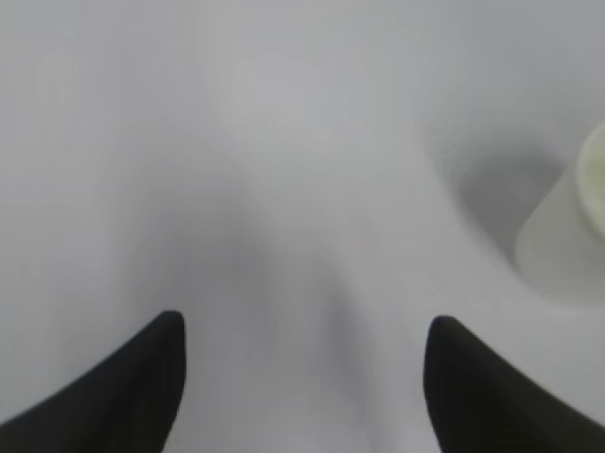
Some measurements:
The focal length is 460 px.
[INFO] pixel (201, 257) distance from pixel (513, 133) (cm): 19
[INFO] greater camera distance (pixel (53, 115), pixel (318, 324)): pixel (53, 115)
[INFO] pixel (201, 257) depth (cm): 24
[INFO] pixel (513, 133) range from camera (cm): 27
